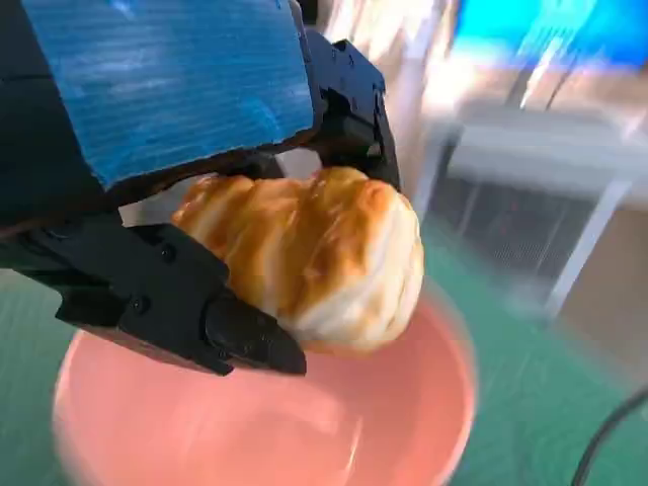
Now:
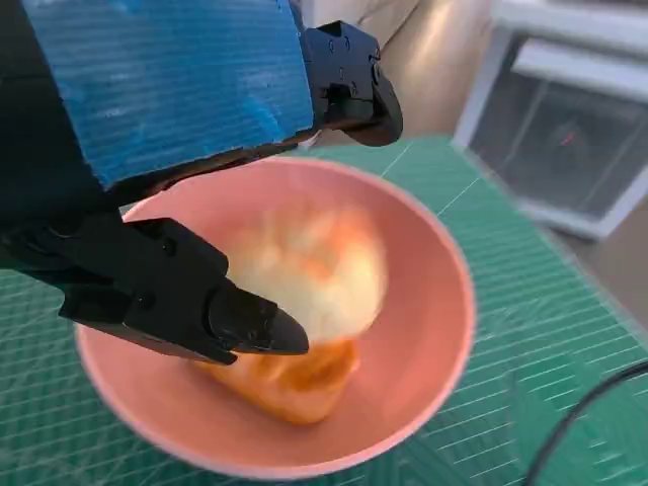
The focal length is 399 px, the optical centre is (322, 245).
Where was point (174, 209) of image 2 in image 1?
hidden
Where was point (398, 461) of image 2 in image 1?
out of view
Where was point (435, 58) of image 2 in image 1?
hidden
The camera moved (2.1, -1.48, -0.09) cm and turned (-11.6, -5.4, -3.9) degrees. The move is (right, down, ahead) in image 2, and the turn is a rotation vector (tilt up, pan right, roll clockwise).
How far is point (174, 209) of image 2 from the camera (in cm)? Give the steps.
Same point in image 1: hidden, so can't triangulate
Depth ≈ 24.9 cm
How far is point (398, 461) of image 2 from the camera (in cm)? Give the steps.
Same point in image 1: out of view, so can't triangulate
Depth ≈ 23.4 cm
